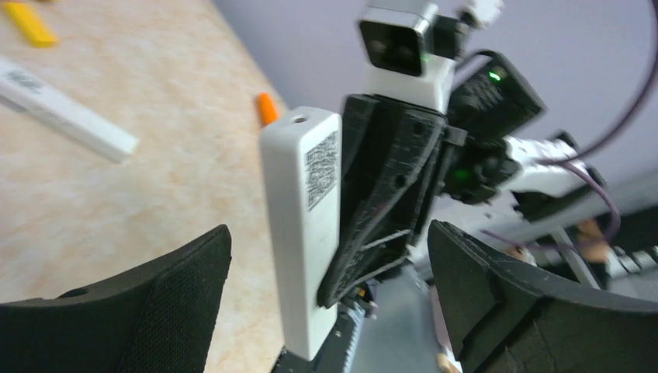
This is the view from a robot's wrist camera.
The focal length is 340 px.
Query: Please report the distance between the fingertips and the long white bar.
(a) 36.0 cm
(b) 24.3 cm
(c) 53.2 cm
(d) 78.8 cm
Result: a
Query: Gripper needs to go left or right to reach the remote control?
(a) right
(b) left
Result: b
